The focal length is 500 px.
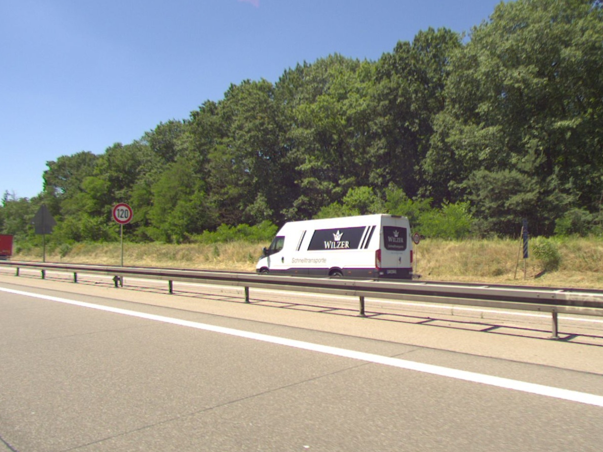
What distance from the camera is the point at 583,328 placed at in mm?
8240

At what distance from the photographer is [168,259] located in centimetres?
5925

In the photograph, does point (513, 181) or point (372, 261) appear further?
point (513, 181)

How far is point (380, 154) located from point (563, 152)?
1786cm

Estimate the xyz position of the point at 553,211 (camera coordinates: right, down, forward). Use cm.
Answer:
(1923, -113, 3659)

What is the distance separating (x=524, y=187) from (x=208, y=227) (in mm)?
45807

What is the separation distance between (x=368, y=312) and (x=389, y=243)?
17.1 ft

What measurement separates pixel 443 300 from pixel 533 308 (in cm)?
158

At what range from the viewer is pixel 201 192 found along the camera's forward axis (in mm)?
73428

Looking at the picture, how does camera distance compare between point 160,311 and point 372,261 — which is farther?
point 372,261

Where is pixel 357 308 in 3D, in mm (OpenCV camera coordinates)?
(1350, 1928, 12020)

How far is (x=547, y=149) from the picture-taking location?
127 ft

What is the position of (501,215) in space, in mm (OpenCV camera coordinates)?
(15580, -805, 37765)

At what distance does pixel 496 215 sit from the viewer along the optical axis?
128 ft

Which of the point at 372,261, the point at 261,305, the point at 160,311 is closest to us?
the point at 160,311

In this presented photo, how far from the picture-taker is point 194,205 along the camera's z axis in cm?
7126

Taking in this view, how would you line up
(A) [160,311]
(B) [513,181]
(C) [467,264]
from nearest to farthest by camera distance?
(A) [160,311], (C) [467,264], (B) [513,181]

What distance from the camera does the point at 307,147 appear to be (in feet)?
217

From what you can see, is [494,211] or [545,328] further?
[494,211]

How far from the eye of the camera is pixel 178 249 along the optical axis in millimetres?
62060

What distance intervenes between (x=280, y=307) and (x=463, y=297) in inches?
205

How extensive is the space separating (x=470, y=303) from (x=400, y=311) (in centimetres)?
343

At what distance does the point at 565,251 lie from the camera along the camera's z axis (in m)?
27.4
